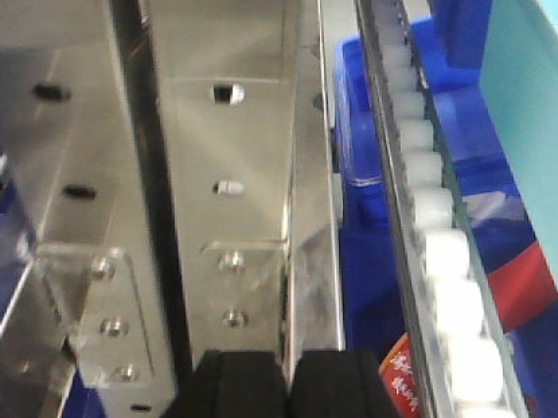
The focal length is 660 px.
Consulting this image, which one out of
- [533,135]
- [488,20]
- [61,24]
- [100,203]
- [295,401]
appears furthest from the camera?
[488,20]

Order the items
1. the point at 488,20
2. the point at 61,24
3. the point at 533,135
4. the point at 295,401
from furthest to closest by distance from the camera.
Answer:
the point at 488,20
the point at 533,135
the point at 61,24
the point at 295,401

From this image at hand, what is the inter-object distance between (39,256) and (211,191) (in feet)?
0.304

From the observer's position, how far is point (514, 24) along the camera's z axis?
37.6 centimetres

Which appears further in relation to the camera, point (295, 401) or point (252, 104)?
point (252, 104)

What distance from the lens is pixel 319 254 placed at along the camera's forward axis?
31.0cm

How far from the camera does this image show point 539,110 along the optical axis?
0.339m

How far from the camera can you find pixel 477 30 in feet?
1.550

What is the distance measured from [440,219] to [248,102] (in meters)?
0.157

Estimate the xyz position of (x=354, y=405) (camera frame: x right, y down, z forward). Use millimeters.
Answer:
(10, 27, 92)

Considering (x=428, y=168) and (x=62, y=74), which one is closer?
(x=62, y=74)

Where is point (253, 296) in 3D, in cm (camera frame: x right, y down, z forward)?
(-1.3, 4.4, 33.6)

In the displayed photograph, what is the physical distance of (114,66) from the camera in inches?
9.07

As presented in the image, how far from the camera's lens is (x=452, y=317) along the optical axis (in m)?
0.311

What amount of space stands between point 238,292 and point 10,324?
0.348ft

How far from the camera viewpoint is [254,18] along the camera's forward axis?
219 millimetres

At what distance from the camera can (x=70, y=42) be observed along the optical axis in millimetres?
226

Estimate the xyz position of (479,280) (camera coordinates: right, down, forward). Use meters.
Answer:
(0.101, 0.036, 0.335)

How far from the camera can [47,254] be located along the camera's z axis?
0.309 m

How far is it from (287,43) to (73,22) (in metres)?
0.071

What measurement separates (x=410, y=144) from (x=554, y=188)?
0.108 meters

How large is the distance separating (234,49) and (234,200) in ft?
0.258

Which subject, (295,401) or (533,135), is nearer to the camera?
(295,401)
